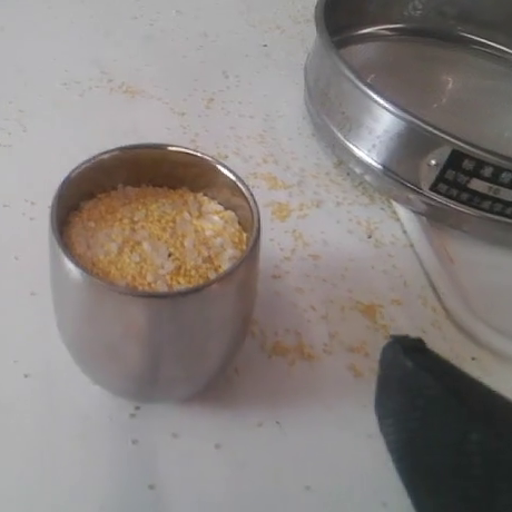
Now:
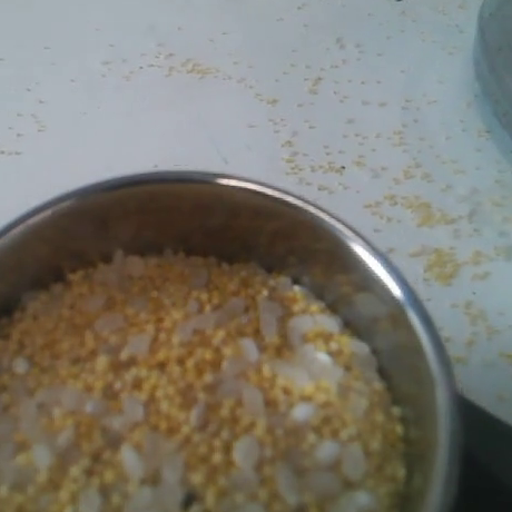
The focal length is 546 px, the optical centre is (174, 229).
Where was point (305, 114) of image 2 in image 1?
[203, 122]
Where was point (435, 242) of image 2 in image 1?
[278, 198]
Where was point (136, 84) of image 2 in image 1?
[88, 99]
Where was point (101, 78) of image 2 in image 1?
[62, 95]
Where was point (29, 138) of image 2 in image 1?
[17, 136]
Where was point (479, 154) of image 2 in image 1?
[307, 148]
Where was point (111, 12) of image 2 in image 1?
[63, 46]
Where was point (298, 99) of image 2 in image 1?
[198, 112]
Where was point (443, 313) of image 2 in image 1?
[279, 235]
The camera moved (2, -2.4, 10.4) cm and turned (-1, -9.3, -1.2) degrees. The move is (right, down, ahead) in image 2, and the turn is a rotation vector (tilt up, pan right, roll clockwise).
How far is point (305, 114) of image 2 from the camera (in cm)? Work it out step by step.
Same point in image 1: (203, 122)
Lens distortion: small
With the camera's turn undone = (203, 122) rotated by (1, 9.3, 1.2) degrees = (296, 111)
Shift in x = 296 - 305 = -9 px, too small to triangulate
Depth by eye: about 21.6 cm
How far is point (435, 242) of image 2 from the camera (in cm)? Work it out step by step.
Same point in image 1: (278, 198)
Lens distortion: small
With the camera's turn undone = (278, 198) rotated by (1, 9.3, 1.2) degrees = (375, 190)
Shift in x = 375 - 435 = -60 px
Pixels from centre = 375 - 174 = 201 px
Depth = (focal length * move right - pixels from centre * move ahead) / shift = (546 * 2 - 201 * 10.4) / (-60) = (1092 - 2090.4) / (-60) = -998.4 / (-60) = 16.6 cm
